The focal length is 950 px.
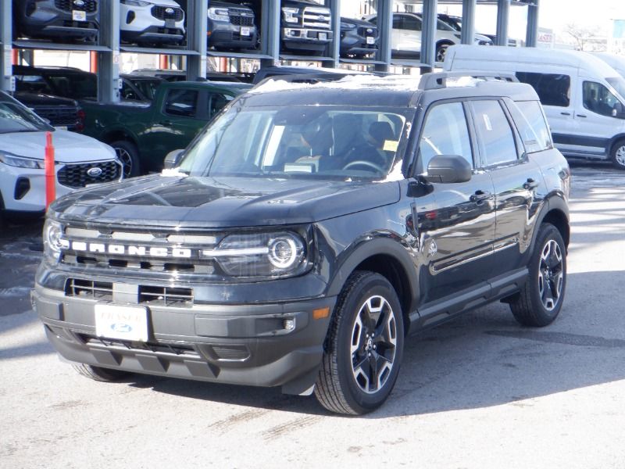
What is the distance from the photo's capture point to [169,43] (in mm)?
18844

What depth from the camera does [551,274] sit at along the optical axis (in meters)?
7.20

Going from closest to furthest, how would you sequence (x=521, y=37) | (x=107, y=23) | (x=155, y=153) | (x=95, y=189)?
(x=95, y=189) < (x=155, y=153) < (x=107, y=23) < (x=521, y=37)

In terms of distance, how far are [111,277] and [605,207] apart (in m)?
11.3

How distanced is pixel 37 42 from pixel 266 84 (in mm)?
11169

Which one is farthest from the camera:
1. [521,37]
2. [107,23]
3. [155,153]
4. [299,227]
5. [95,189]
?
[521,37]

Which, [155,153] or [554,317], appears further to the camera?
[155,153]

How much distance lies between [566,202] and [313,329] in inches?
141

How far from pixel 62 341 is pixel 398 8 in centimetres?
4268

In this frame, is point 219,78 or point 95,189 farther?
point 219,78

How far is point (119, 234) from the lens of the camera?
468 centimetres

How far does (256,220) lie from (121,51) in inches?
574

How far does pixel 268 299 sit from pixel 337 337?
457mm

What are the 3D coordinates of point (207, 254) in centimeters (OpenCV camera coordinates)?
(-50, 10, 452)

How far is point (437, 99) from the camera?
584cm

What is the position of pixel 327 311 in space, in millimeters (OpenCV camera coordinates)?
(74, 374, 4598)

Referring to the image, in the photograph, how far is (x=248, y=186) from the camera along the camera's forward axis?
5262mm

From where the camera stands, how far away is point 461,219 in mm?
5758

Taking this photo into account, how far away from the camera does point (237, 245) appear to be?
4.52m

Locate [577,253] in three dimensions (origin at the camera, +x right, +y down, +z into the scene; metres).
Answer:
(2.93, 0.21, 10.45)

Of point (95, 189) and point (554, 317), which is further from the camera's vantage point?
point (554, 317)

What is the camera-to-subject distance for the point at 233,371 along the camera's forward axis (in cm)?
462

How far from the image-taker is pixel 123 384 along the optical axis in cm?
557
